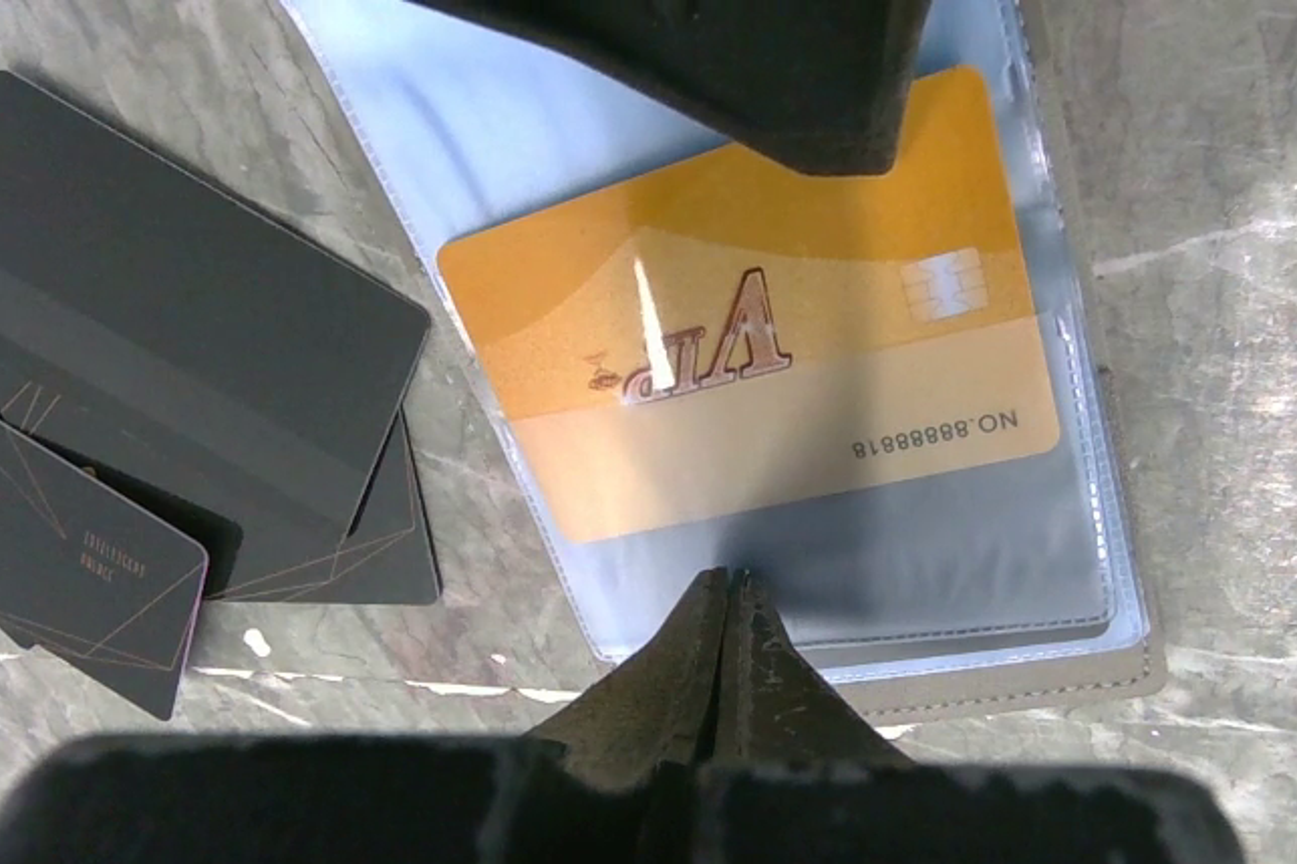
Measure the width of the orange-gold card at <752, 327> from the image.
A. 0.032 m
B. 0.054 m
B
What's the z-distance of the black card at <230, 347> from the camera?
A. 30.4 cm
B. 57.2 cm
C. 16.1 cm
C
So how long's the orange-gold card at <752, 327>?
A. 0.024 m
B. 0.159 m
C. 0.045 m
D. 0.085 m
D
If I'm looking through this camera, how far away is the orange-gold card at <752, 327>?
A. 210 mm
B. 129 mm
B
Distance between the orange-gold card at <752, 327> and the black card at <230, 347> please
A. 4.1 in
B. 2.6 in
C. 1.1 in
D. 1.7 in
A
